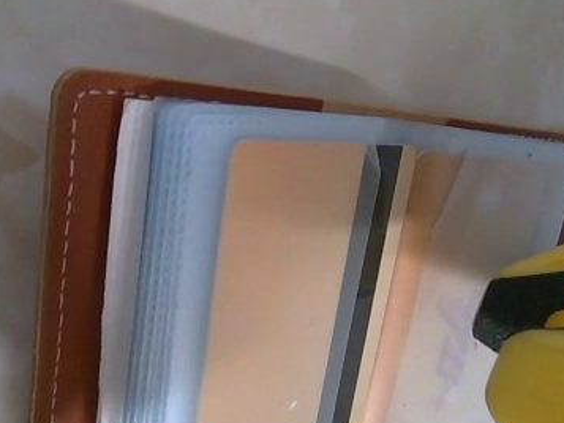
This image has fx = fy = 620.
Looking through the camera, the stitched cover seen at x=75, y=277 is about nine centimetres away.
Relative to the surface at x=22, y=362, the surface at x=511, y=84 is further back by six centimetres.
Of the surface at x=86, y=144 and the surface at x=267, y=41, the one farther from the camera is the surface at x=267, y=41.
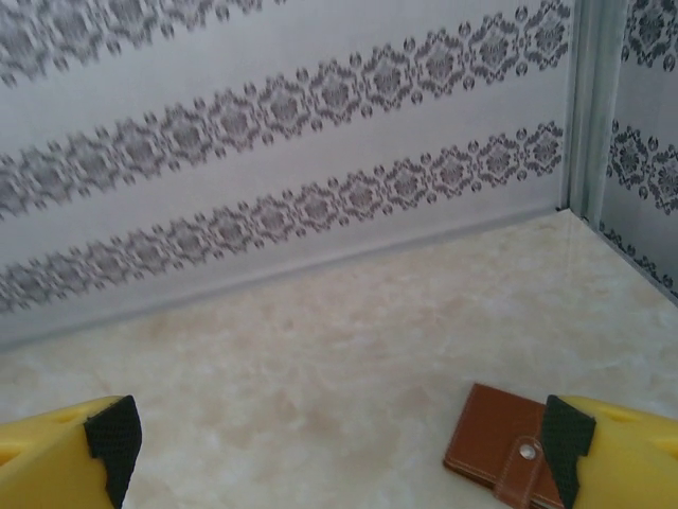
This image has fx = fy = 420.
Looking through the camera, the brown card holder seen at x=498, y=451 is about thirty centimetres away.
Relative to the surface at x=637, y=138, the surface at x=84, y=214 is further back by ten centimetres.
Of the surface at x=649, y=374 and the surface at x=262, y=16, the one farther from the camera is the surface at x=262, y=16.
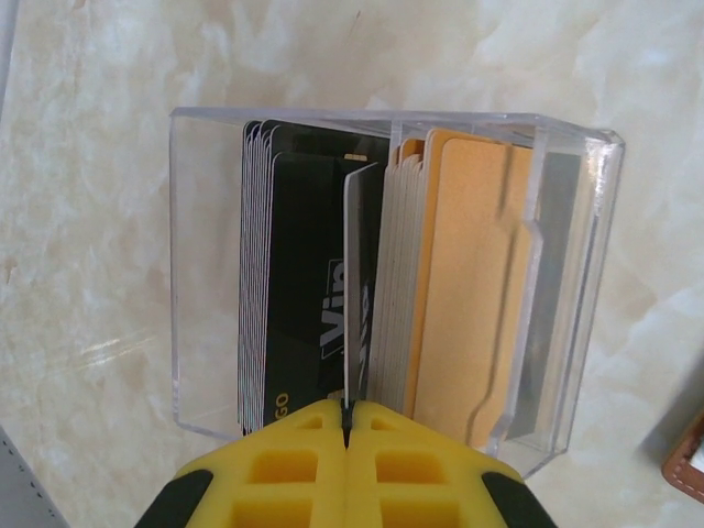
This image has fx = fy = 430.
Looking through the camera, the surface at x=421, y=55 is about fifteen centimetres away.
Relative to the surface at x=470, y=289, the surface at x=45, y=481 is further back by twenty-three centimetres.
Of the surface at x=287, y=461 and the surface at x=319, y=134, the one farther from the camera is the surface at x=319, y=134.
